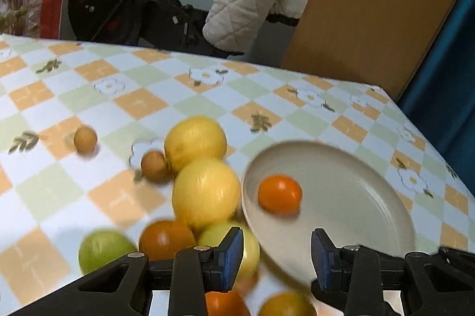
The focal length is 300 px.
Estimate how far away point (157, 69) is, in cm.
41.8
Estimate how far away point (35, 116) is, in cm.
26.4
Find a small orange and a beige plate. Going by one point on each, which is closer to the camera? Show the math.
Small orange: pixel (279, 192), depth: about 27.5 cm
Beige plate: pixel (348, 201), depth: about 33.5 cm
Depths: 27.5 < 33.5
Closer: small orange
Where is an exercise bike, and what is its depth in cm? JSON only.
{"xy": [123, 0], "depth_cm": 95.5}
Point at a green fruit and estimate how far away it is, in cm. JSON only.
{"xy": [101, 246], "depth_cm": 16.3}
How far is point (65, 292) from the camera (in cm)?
6.1
